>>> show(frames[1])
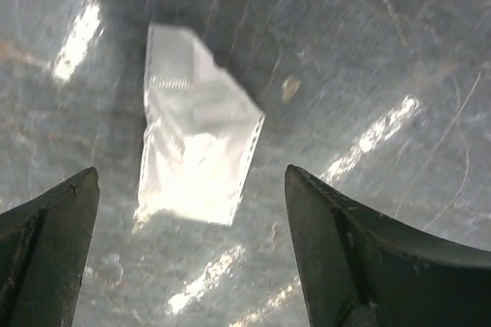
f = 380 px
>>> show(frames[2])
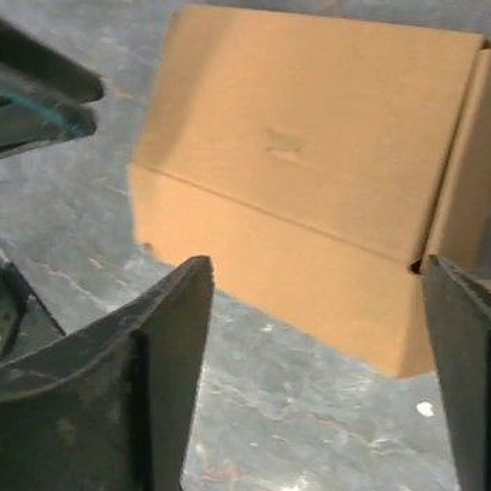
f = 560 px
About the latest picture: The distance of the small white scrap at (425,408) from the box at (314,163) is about 126 mm.
